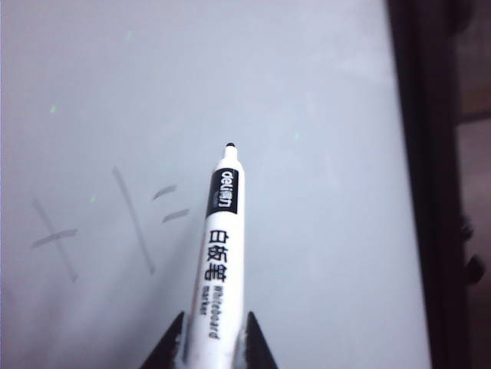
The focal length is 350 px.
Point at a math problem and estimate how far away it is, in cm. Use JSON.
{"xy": [134, 219], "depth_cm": 36.0}
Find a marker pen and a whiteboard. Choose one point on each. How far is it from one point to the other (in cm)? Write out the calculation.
Marker pen: pixel (219, 262), depth ~ 10.6 cm
Whiteboard: pixel (322, 92), depth ~ 29.1 cm
Offset across the image ~ 12.2 cm
Depth offset = 29.1 - 10.6 = 18.5 cm
Distance = sqrt(offset across the image**2 + depth offset**2) = sqrt(12.2**2 + 18.5**2) = 22.2 cm
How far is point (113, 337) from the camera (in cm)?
43.5
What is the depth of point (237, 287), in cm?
10.2
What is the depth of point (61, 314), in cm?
42.7
